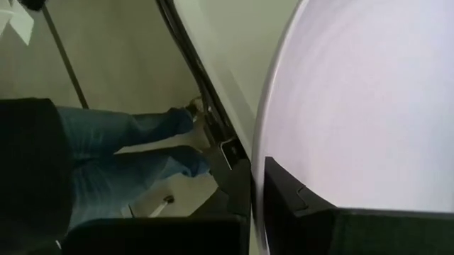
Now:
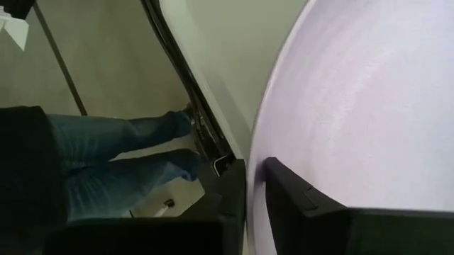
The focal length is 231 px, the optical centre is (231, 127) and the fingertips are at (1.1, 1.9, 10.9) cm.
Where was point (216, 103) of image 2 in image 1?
[224, 92]
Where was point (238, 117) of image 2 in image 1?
[245, 107]
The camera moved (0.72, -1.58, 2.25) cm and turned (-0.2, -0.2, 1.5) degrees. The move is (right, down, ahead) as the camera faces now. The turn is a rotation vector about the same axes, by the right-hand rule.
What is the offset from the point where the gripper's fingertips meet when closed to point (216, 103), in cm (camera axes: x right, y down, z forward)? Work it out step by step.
In image 1: (224, 92)
Lens distortion: small
Without the rotation = (224, 92) rotated by (0.2, 0.2, -1.5) degrees = (224, 91)
Shift in y = 91 - 103 = -12 px
Pixels from centre = 91 - 127 = -36 px
Depth = (focal length * move down - pixels from centre * move ahead) / shift = (231 * (-1.58) - (-36) * 2.25) / (-12) = (-364.98 - (-81)) / (-12) = -283.98 / (-12) = 23.7 cm
Right of the camera ~ -1.6 cm
Down from the camera ~ -2.6 cm
From the fingertips = (right, down, depth) - fingertips = (-1.6, -2.6, 23.7) - (1.1, 1.9, 10.9) = (-2.7, -4.5, 12.8) cm
Between the fingers? no
